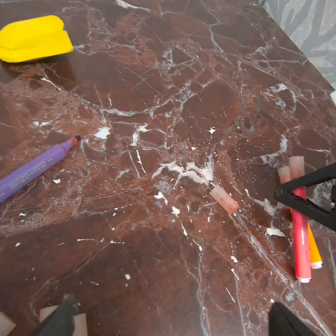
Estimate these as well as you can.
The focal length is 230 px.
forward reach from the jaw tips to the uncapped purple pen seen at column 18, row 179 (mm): 128
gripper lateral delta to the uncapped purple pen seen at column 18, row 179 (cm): left by 13.8
